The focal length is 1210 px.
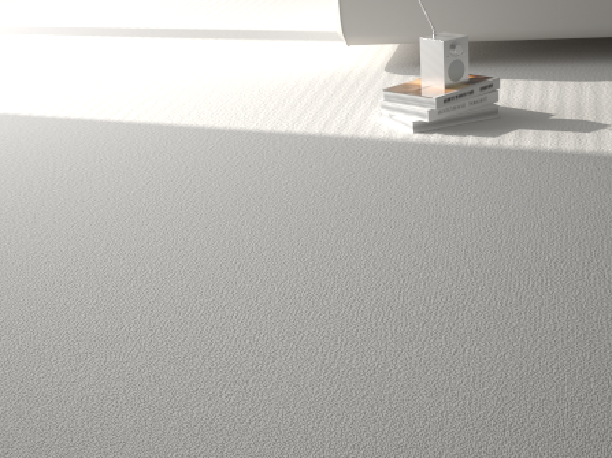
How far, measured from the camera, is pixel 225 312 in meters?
2.18

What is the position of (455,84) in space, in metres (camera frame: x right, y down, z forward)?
(0.40, -0.39, 3.28)

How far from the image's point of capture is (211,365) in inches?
78.0

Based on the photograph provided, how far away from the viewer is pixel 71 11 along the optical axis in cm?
565

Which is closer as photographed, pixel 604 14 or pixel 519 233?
pixel 519 233

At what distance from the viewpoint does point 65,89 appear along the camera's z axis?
4.04 m

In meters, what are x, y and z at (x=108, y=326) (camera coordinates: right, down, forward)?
(-0.35, 0.17, 2.16)

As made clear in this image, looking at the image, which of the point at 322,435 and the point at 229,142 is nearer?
the point at 322,435

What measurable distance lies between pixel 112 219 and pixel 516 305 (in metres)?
1.00

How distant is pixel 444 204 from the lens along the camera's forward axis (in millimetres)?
2674

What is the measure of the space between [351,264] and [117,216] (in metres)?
0.64

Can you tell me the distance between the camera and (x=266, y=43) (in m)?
4.56

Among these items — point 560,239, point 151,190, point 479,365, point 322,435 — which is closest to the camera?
point 322,435

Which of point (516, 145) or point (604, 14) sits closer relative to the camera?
point (516, 145)

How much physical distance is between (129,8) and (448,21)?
2180mm

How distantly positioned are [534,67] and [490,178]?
3.73 feet

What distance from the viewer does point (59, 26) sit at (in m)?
5.27

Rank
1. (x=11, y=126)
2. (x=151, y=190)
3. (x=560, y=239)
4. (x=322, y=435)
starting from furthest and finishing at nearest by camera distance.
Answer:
(x=11, y=126), (x=151, y=190), (x=560, y=239), (x=322, y=435)

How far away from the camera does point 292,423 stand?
1786 mm

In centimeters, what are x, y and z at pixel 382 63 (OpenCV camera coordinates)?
(25, -55, 407)

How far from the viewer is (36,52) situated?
472 cm

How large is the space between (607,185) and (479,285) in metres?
0.63

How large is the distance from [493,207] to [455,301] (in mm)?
515
